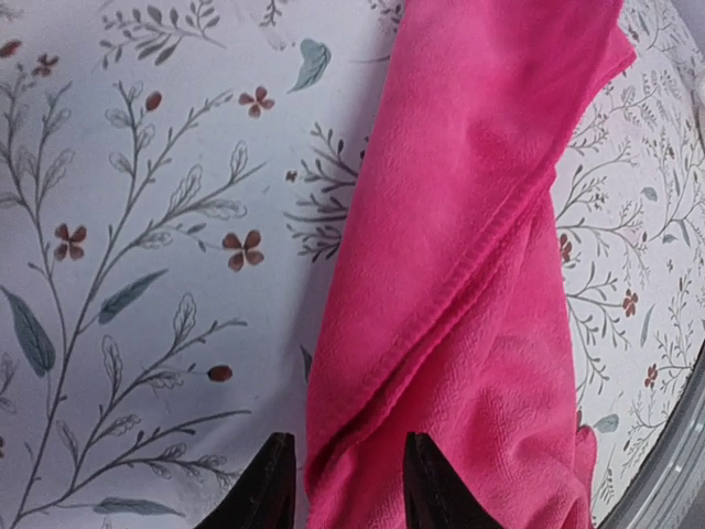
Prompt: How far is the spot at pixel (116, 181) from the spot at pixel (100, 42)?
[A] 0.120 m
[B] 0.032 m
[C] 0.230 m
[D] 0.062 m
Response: D

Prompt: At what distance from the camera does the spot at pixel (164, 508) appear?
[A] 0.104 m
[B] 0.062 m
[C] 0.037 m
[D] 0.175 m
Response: A

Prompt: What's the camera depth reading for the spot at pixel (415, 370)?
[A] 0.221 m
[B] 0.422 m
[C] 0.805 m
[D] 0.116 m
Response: D

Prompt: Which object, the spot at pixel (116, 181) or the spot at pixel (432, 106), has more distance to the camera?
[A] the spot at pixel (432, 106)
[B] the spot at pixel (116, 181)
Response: A

